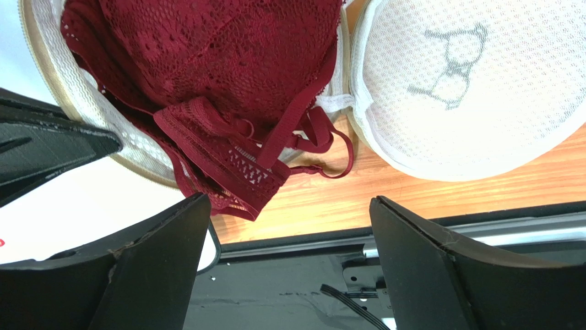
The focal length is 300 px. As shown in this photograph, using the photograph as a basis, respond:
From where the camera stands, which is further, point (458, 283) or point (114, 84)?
point (114, 84)

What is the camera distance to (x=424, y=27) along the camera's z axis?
0.642ft

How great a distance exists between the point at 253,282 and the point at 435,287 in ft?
0.981

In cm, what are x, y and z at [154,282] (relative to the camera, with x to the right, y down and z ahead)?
(-4.2, 3.7, 9.1)

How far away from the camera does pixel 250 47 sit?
0.142 metres

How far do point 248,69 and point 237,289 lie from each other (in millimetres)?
295

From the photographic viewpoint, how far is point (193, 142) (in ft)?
0.504

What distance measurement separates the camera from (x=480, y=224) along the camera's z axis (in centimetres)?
24.8

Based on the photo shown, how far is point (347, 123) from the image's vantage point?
0.238m

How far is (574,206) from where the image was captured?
224 mm

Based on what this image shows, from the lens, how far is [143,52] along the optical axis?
14.0 centimetres

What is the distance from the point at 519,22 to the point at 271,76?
162 mm

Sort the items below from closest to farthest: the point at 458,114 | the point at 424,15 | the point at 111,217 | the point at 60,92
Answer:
the point at 60,92 → the point at 424,15 → the point at 458,114 → the point at 111,217

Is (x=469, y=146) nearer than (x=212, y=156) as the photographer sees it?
No

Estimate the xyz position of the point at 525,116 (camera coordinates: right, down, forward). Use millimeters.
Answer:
(164, -33, 202)

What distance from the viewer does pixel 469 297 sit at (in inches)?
2.53

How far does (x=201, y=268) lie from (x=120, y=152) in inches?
7.38
